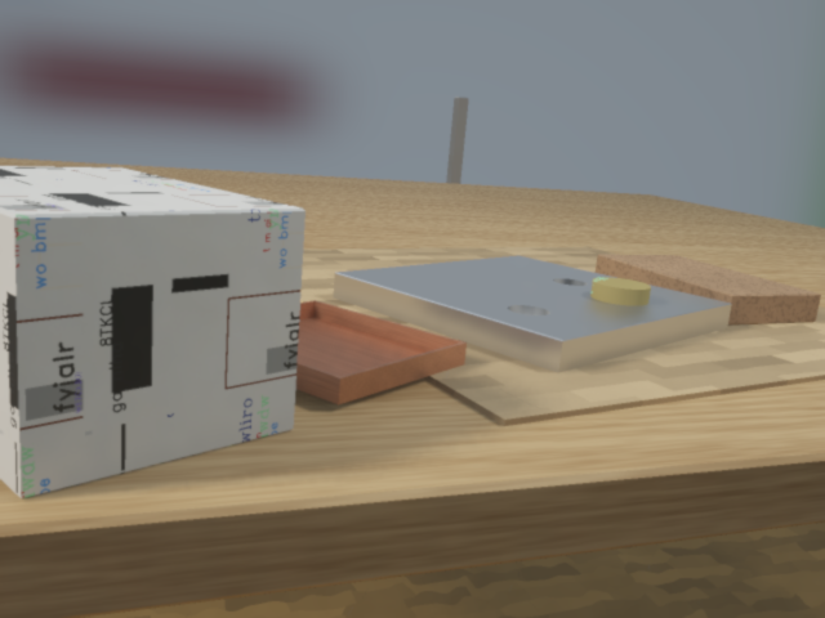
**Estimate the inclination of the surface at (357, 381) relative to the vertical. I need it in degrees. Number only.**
1

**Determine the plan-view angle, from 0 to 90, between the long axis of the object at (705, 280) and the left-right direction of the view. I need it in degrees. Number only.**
66

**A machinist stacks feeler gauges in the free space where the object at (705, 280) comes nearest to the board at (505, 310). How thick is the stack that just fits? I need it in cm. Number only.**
0.6

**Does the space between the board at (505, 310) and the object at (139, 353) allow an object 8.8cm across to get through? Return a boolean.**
True

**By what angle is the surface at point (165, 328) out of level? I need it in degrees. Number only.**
90

